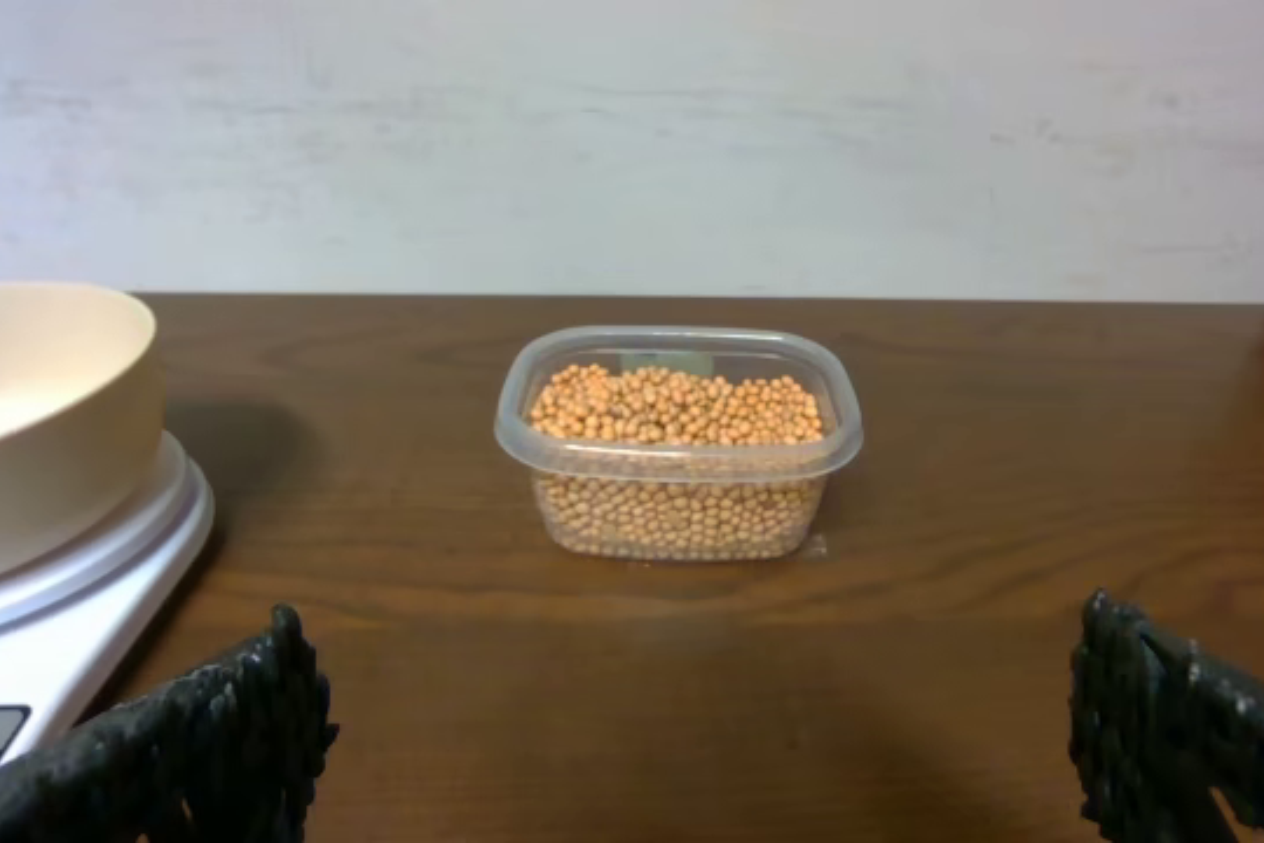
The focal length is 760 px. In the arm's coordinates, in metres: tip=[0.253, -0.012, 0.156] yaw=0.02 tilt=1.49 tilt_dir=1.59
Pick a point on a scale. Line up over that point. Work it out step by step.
Scale: pixel (43, 624)
Where the gripper would land: below the image
Gap right in the image ~ -0.236 m
Gap up in the image ~ 0.139 m
Image right, in the arm's axes = (cos(yaw), sin(yaw)) = (cos(0.02), sin(0.02)) = (1.000, 0.020)
Image up, in the arm's axes = (-sin(yaw), cos(yaw)) = (-0.020, 1.000)
Move = gap right * image right + gap up * image up = -0.236 * (1.000, 0.020) + 0.139 * (-0.020, 1.000) = (-0.239, 0.134) m
Goal = tip + move = (0.253, -0.012) + (-0.239, 0.134) = (0.014, 0.122) m
Distance to move = sqrt((-0.239)**2 + 0.134**2) = 0.274 m
Lined up before the move (within 0.02 m)? 0.274 >= 0.02, so no
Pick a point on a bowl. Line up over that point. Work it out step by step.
Bowl: pixel (31, 375)
Where the gripper would land: below the image
Gap right in the image ~ -0.303 m
Gap up in the image ~ 0.245 m
Image right, in the arm's axes = (cos(yaw), sin(yaw)) = (cos(0.02), sin(0.02)) = (1.000, 0.020)
Image up, in the arm's axes = (-sin(yaw), cos(yaw)) = (-0.020, 1.000)
Move = gap right * image right + gap up * image up = -0.303 * (1.000, 0.020) + 0.245 * (-0.020, 1.000) = (-0.308, 0.239) m
Goal = tip + move = (0.253, -0.012) + (-0.308, 0.239) = (-0.055, 0.227) m
Distance to move = sqrt((-0.308)**2 + 0.239**2) = 0.390 m
Lined up before the move (within 0.02 m)? 0.390 >= 0.02, so no
